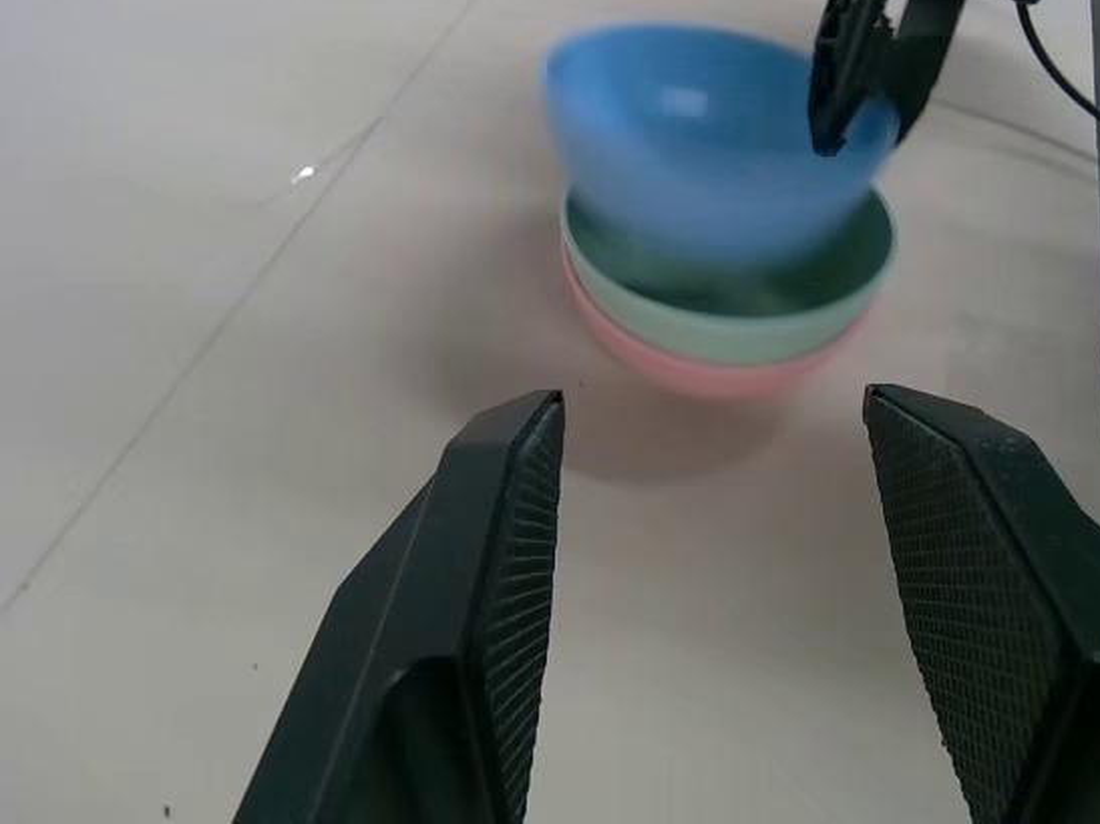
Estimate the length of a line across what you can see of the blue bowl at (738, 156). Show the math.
True span ≈ 12.9 cm
Edges: (550, 56), (850, 216)
Span in pixels = sqrt((850 - 550)^2 + (216 - 56)^2) = 340 px
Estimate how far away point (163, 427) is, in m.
0.318
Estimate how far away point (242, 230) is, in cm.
37.6
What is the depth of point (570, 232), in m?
0.301
